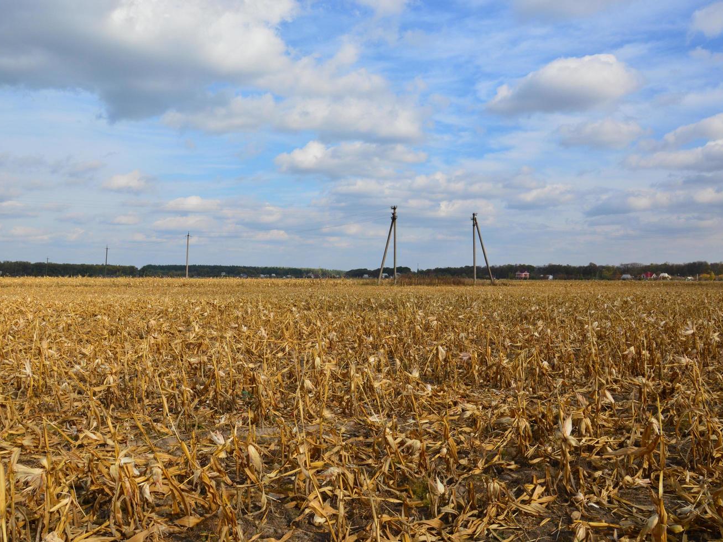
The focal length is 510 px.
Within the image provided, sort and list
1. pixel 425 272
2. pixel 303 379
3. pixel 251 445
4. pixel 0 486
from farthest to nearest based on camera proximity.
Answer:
pixel 425 272 > pixel 303 379 > pixel 251 445 > pixel 0 486

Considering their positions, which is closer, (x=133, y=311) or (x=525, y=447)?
(x=525, y=447)

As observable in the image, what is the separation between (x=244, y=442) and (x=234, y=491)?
0.76 metres

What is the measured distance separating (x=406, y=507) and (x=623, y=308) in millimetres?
13008

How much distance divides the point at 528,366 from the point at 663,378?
1603 mm

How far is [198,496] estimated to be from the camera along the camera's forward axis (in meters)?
3.30

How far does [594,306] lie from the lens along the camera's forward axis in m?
15.0

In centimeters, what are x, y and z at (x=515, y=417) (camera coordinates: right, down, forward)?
(130, 123, 429)

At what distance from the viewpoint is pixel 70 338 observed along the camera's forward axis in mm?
9206

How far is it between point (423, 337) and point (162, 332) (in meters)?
4.90

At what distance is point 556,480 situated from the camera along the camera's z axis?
3.56 meters

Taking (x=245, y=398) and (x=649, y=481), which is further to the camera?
(x=245, y=398)

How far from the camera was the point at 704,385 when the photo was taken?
5.30 metres

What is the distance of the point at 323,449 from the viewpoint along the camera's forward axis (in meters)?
4.16

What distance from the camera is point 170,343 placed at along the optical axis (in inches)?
329

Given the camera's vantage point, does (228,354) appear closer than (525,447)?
No

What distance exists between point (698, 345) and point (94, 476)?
25.8 ft

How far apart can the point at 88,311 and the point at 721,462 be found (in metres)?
13.9

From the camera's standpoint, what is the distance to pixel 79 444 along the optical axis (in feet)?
14.9

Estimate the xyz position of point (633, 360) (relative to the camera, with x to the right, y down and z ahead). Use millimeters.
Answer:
(3792, 1247, 7085)

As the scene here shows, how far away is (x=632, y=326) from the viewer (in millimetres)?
9468

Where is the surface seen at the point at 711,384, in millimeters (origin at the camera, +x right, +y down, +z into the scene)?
(4312, 1395, 6250)

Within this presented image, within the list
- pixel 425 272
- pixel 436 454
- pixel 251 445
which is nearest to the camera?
pixel 251 445
